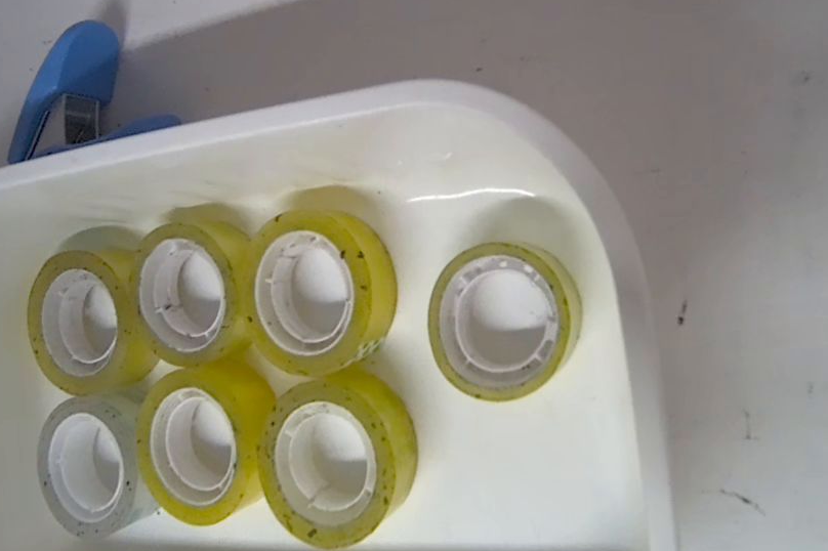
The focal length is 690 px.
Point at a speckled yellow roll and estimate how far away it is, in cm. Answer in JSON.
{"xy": [335, 453], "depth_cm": 23.3}
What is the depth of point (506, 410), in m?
0.213
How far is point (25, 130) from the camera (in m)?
0.254
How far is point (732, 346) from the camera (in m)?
0.192
